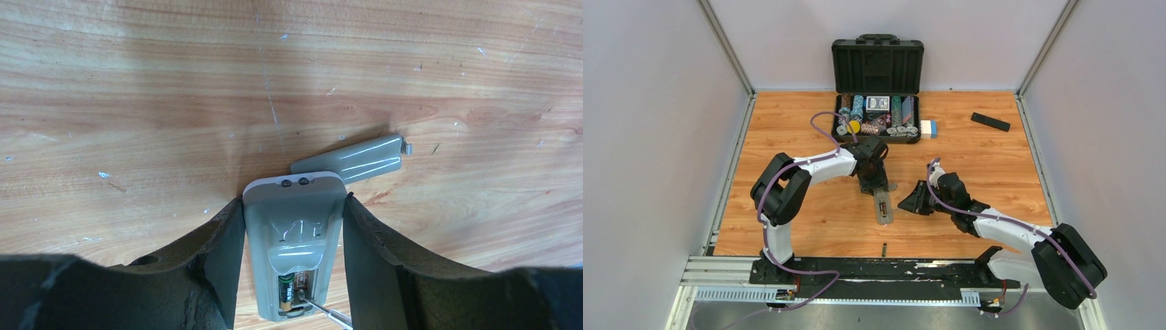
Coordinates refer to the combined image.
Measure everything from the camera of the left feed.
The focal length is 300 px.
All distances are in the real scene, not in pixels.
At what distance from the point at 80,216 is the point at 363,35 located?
0.140m

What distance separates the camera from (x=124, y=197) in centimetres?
12.8

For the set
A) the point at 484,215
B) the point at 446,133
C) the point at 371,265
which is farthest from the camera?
the point at 484,215

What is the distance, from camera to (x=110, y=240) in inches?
5.54

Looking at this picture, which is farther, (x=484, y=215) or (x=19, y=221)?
(x=484, y=215)

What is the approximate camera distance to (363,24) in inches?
4.39

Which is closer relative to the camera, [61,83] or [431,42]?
[61,83]

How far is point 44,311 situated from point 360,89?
0.122 meters

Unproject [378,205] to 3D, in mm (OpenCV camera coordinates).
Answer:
(52, 24, 190)

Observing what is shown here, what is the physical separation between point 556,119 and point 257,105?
197 millimetres

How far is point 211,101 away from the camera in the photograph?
11.2 centimetres

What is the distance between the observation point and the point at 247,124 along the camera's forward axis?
123 mm

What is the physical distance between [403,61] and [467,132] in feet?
0.238

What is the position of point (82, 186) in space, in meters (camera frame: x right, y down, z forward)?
(-0.086, 0.008, 0.119)

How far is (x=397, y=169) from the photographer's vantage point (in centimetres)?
16.0

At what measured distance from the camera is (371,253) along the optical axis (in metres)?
0.088

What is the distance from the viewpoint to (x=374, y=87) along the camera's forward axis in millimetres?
131

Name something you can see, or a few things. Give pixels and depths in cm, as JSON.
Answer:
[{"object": "grey remote control", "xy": [294, 233], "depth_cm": 14.4}, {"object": "grey battery cover", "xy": [351, 159], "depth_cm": 14.9}, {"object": "batteries", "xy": [286, 292], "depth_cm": 17.6}]
